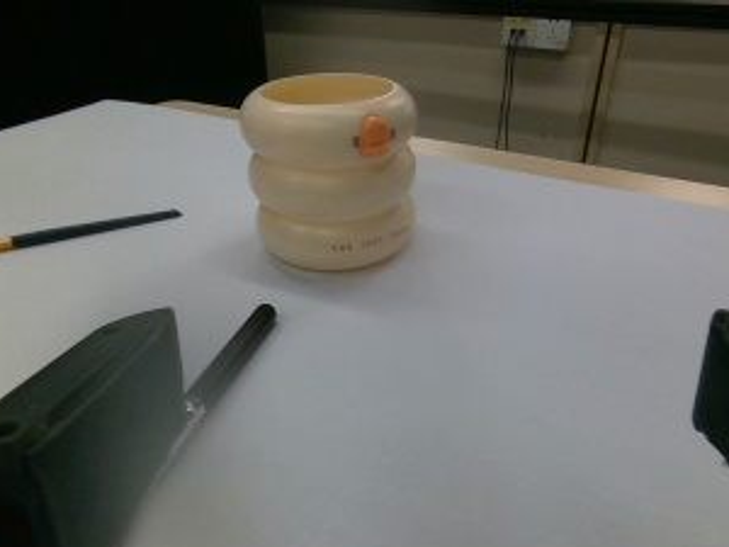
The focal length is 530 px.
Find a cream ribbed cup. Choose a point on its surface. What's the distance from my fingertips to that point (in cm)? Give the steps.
Where the fingertips would meet: pixel (432, 320), depth: about 11.2 cm
Cream ribbed cup: pixel (329, 125), depth: about 26.9 cm
Forward = object depth - fingertip depth = 26.9 - 11.2 = 15.7 cm
Right of the fingertips: about -4.0 cm
Down from the fingertips: about -9.1 cm
Total distance = sqrt(forward^2 + right^2 + down^2) = sqrt(15.7^2 + (-4.0)^2 + (-9.1)^2) = 18.6 cm
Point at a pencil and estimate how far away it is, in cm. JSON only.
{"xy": [59, 234], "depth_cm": 35.9}
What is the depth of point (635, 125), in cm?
142.6
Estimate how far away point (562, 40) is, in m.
1.388
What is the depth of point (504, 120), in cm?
154.6
